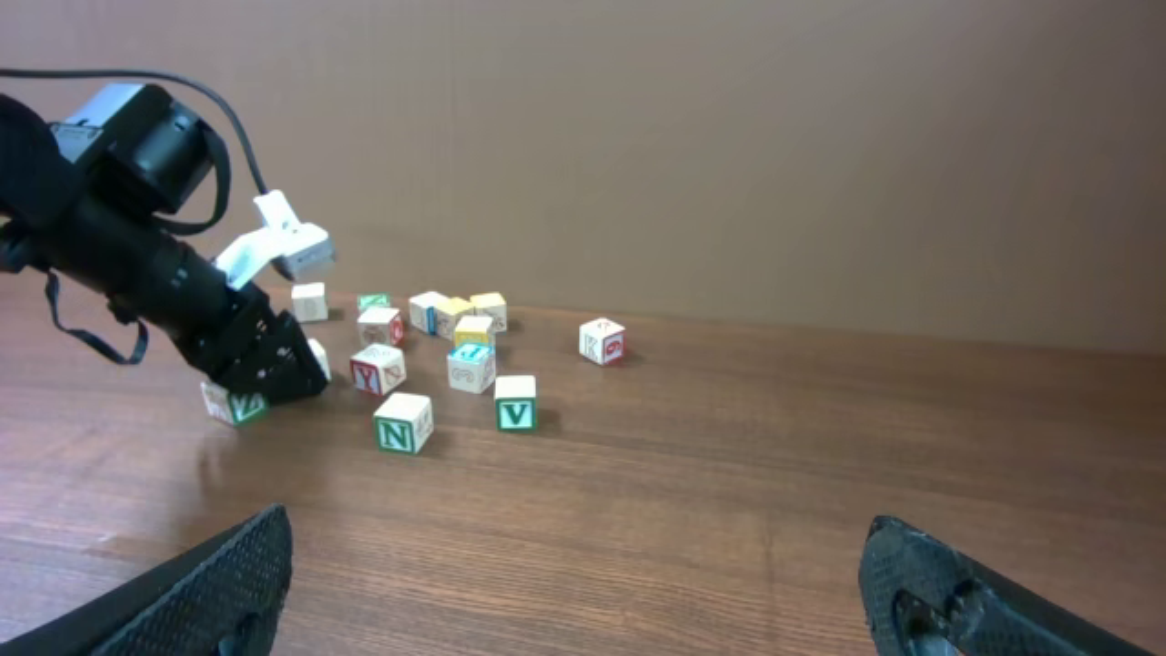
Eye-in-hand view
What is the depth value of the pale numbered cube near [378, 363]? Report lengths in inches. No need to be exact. 19 in, roughly.
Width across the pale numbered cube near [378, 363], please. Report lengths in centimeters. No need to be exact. 4 cm wide.
